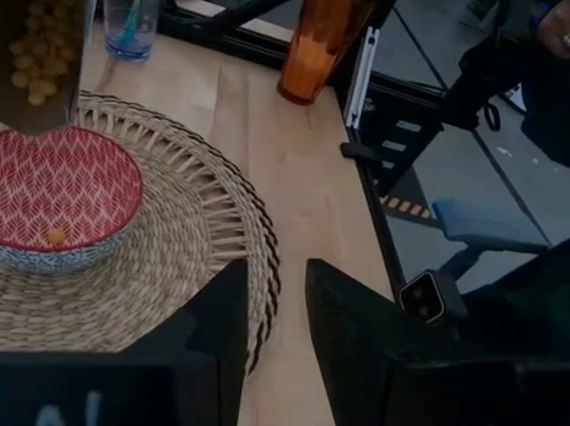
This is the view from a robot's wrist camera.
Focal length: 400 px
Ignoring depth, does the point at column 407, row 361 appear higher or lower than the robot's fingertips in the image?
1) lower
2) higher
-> 1) lower
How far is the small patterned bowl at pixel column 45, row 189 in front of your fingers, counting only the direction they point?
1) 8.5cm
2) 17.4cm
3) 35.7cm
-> 2) 17.4cm
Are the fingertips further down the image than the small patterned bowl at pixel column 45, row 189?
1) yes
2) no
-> 1) yes
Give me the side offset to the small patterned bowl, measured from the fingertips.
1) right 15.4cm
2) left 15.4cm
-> 2) left 15.4cm
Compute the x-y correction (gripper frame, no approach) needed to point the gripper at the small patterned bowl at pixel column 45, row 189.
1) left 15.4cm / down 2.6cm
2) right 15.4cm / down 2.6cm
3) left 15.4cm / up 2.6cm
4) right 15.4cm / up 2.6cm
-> 1) left 15.4cm / down 2.6cm
